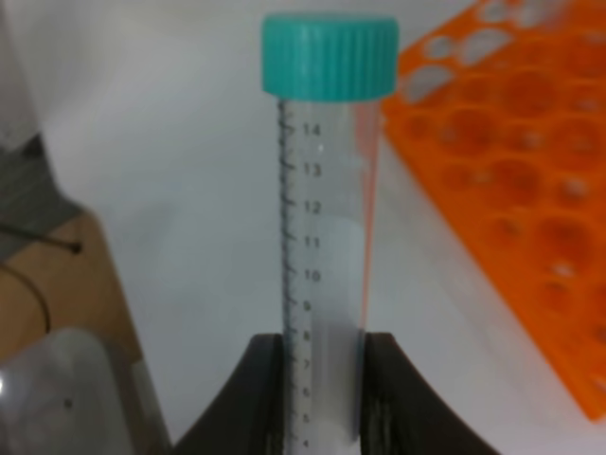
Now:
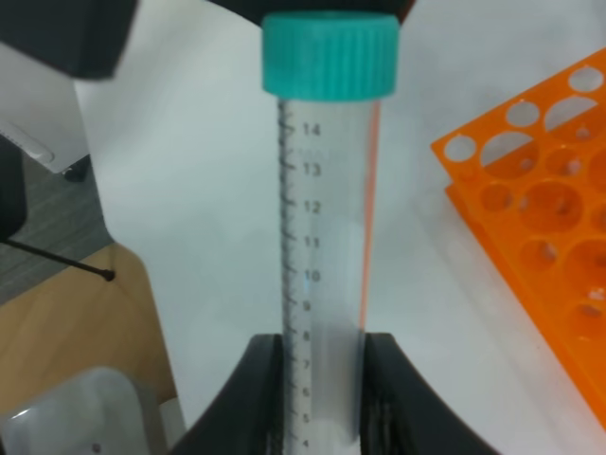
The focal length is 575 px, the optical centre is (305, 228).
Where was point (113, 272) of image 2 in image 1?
[79, 244]
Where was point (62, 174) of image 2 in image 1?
[20, 151]
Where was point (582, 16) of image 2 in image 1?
out of view
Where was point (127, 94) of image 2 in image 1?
[71, 52]
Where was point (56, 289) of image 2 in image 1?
[23, 265]
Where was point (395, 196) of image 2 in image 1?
hidden
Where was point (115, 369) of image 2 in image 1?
on the gripper
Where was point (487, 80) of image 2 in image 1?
[415, 20]
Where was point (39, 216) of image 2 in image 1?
[0, 193]
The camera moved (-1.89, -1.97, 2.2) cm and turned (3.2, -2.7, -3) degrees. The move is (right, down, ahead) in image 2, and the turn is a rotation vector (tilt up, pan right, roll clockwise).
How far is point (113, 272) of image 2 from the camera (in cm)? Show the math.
Match in image 1: (79, 244)
Lens distortion: small
Corrected for the turn = (79, 244) rotated by (-3.2, 2.7, 3) degrees = (108, 265)
Parallax in y = 265 − 272 = -7 px, too small to triangulate
Depth ≈ 164.7 cm
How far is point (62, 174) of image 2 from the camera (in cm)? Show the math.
Match in image 1: (20, 151)
Lens distortion: small
Corrected for the turn = (20, 151) rotated by (-3.2, 2.7, 3) degrees = (58, 171)
Parallax in x = 58 − 62 = -4 px, too small to triangulate
Depth ≈ 196.0 cm
